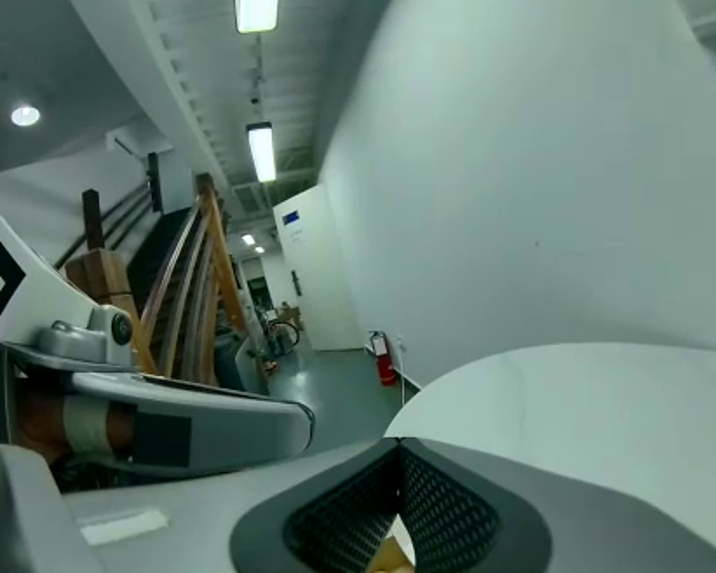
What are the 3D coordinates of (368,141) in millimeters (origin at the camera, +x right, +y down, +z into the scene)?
(42, -866, 1498)

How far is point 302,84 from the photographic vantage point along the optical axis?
1936mm

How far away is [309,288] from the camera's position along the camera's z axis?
3338 mm

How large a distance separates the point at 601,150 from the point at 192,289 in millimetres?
2234

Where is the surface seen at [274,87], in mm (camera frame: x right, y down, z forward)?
(-721, -1609, 1901)

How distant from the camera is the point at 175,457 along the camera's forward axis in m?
0.076

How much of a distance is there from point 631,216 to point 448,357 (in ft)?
3.272

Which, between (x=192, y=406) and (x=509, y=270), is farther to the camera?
(x=509, y=270)

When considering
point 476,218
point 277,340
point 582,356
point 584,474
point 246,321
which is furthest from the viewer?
point 277,340

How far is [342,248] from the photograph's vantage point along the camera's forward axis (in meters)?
2.817

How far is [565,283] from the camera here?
0.530m

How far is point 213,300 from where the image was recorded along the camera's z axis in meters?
2.370

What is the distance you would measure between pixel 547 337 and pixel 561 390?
363 mm

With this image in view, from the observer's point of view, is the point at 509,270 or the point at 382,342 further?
the point at 382,342

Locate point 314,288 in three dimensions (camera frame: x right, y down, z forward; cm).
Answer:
(-54.0, 1.9, 329.0)

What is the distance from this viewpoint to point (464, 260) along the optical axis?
92.2 centimetres

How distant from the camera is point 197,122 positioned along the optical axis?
1998 mm

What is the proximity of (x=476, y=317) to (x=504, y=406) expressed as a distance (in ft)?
2.060

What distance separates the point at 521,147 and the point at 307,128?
2645mm

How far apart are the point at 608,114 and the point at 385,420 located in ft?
6.008

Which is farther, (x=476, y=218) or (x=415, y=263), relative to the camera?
(x=415, y=263)

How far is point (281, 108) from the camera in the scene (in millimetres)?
2212

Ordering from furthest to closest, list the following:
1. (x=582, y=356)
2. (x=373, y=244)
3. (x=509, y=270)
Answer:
(x=373, y=244)
(x=509, y=270)
(x=582, y=356)
